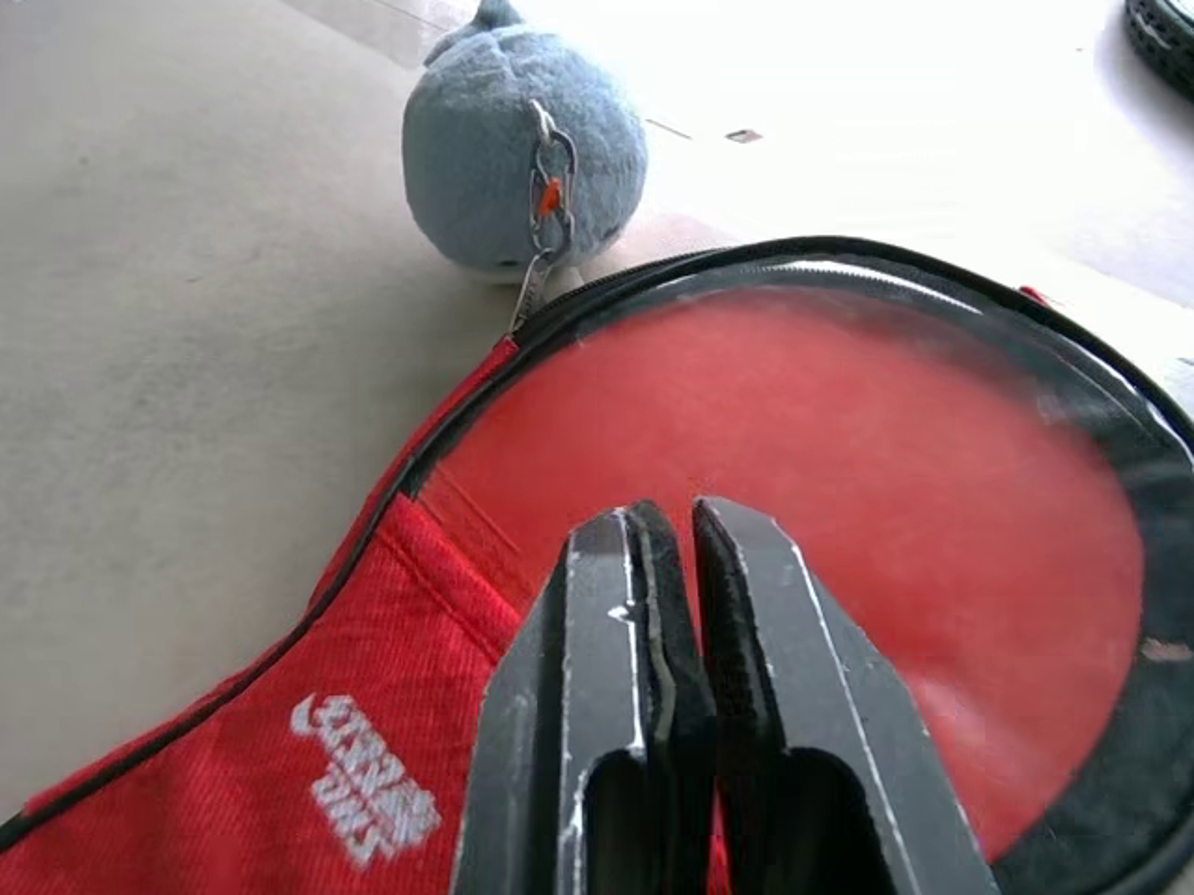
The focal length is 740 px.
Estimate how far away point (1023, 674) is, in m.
0.118
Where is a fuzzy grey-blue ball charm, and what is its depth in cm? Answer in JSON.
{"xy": [499, 79], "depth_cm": 18.9}
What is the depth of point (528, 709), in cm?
6.0
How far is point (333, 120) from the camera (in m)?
0.286
